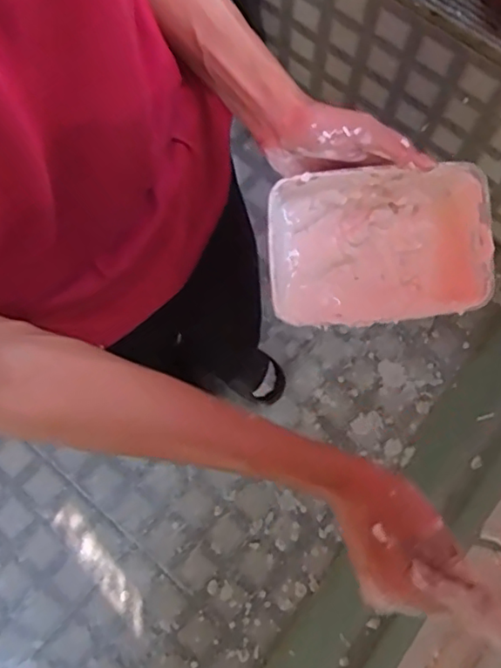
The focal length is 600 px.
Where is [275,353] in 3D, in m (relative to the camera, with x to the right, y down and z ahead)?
(0.064, 0.049, 1.496)

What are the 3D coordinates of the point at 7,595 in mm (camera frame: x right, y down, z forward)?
(-547, 588, 1371)

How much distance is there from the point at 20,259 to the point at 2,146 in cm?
9.5

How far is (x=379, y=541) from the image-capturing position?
0.392 m

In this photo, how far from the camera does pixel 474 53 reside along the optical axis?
3.528 ft

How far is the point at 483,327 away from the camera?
4.812 feet

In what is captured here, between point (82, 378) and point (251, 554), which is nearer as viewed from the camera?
point (82, 378)

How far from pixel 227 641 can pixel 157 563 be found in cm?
23.1

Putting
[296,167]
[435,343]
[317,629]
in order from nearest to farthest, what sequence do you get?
[296,167], [317,629], [435,343]

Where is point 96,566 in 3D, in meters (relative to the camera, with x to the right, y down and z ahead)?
(-0.350, 0.529, 1.377)

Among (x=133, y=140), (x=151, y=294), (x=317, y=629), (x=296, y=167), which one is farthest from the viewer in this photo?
(x=317, y=629)

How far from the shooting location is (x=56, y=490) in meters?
1.409

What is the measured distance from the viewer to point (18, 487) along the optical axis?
1.413 m

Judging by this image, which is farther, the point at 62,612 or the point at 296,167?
the point at 62,612

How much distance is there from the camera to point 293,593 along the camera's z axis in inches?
52.68

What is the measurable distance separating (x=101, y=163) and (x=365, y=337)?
1163mm

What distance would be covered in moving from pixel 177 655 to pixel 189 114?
1232 millimetres

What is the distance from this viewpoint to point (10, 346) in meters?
0.387

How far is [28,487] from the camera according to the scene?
4.580 feet

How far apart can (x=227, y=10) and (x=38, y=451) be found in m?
1.226

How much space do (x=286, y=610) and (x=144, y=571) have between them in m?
0.335

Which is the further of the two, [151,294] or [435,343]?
[435,343]

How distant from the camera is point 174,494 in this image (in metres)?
1.413
